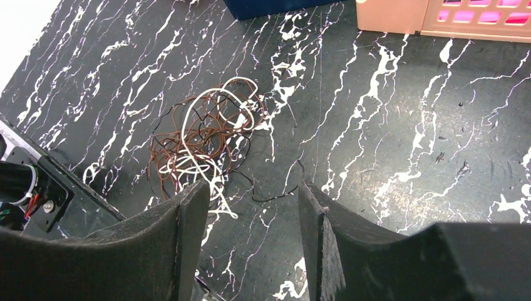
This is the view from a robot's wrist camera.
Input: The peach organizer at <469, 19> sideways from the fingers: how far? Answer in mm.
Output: right 203 mm
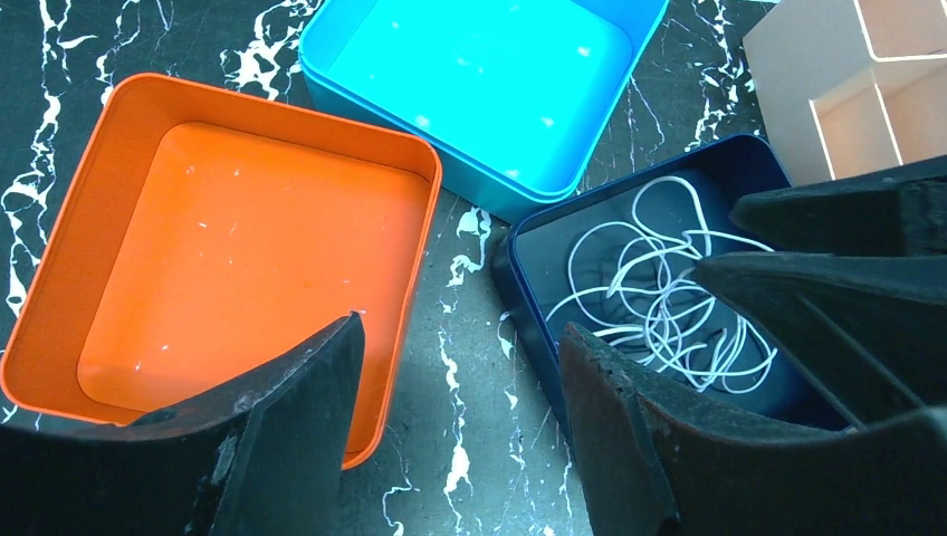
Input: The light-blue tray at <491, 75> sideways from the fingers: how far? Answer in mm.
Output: right 22 mm
